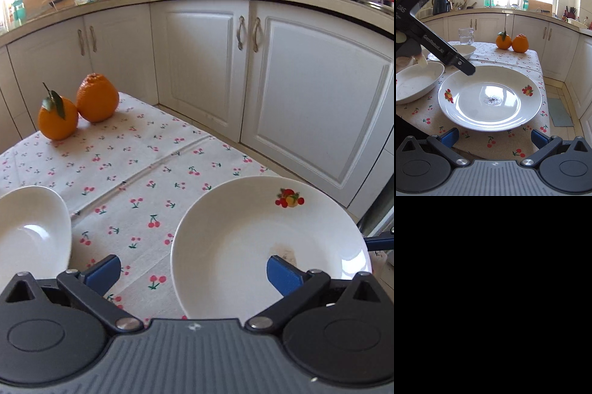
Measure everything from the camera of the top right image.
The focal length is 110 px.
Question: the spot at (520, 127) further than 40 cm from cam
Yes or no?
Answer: no

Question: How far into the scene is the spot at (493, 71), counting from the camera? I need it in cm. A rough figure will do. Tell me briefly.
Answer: Estimated at 26 cm.

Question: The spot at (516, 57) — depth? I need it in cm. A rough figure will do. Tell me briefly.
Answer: Somewhere near 42 cm.

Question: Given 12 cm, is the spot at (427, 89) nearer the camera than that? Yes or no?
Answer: no

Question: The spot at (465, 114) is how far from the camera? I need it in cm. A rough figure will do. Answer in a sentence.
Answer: It's about 18 cm away.

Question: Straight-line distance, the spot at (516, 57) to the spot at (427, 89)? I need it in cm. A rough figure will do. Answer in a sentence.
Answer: I'd say 35 cm.

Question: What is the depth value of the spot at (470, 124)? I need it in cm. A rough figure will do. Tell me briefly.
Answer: Roughly 15 cm from the viewpoint.

